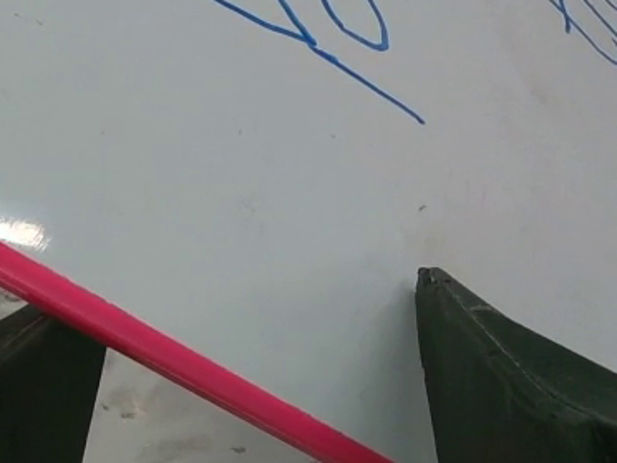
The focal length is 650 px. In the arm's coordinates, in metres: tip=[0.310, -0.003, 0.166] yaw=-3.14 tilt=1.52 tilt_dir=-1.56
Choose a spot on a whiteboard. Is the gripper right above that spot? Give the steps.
Whiteboard: at (249, 60)
Going straight down, the gripper lands at: (262, 287)
Gap right in the image ≈ 0.002 m
Gap up in the image ≈ 0.042 m
Image right, in the arm's axes = (cos(yaw), sin(yaw)) = (cos(-3.14), sin(-3.14)) = (-1.000, -0.002)
Image up, in the arm's axes = (-sin(yaw), cos(yaw)) = (0.002, -1.000)
Move = gap right · image right + gap up · image up = 0.002 · (-1.000, -0.002) + 0.042 · (0.002, -1.000) = (-0.002, -0.042) m
Target = tip + move = (0.310, -0.003) + (-0.002, -0.042) = (0.308, -0.045) m
Length of the move = √((-0.002)² + (-0.042)²) = 0.042 m
Lined up (within 0.02 m)? 0.042 ≥ 0.02, so no
